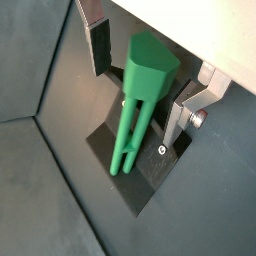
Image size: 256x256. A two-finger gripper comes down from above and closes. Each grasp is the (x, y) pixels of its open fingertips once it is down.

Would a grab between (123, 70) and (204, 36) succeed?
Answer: No

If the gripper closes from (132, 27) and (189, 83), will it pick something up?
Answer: Yes

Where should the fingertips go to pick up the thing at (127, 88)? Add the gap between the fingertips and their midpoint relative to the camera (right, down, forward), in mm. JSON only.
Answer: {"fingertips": [[132, 24], [168, 115]], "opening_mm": 71, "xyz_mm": [22, -40, 137]}

